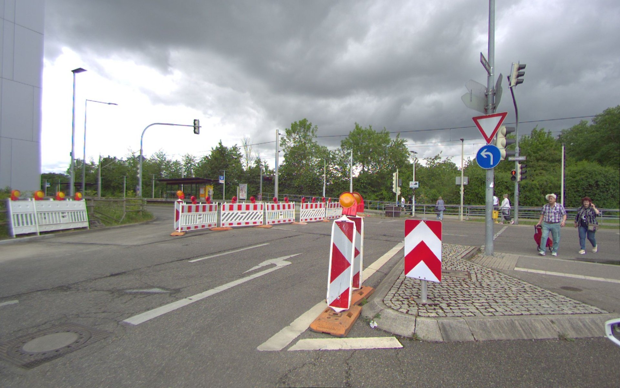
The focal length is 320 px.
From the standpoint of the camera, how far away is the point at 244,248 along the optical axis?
8.30 meters

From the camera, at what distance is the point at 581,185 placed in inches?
1227

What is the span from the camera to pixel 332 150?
43582 mm

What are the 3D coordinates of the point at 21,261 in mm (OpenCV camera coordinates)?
(-5777, 1241, 6316)

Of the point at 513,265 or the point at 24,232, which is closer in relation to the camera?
the point at 513,265

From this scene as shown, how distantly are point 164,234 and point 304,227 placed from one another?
17.7 feet

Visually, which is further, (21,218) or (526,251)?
(21,218)

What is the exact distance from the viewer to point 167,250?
7.81 m

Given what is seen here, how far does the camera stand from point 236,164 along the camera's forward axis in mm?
54803

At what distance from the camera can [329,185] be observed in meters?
43.4

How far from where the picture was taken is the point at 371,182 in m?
42.2

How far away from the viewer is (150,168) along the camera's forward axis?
224ft

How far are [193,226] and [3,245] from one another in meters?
5.17

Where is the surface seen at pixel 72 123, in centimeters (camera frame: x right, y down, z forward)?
(-965, -279, 1280)

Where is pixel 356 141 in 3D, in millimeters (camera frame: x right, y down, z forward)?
(5956, -7075, 42555)

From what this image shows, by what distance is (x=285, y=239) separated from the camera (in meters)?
10.1

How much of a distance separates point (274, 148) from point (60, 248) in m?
22.3

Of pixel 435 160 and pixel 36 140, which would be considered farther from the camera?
pixel 435 160

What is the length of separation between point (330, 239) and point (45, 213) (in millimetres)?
10519

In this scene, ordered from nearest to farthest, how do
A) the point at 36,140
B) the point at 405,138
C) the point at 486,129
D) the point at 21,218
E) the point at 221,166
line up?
the point at 486,129 < the point at 21,218 < the point at 36,140 < the point at 405,138 < the point at 221,166

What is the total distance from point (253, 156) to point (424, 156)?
95.4 ft

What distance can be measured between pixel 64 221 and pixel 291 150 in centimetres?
3723

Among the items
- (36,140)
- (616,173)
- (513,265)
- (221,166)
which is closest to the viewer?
(513,265)
